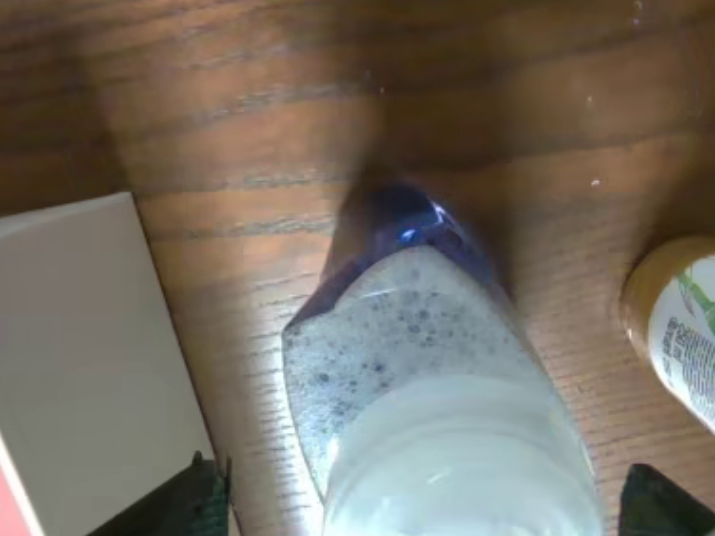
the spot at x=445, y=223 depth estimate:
198 mm.
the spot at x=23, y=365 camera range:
133 mm.
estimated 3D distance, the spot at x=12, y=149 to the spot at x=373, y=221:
114 mm.
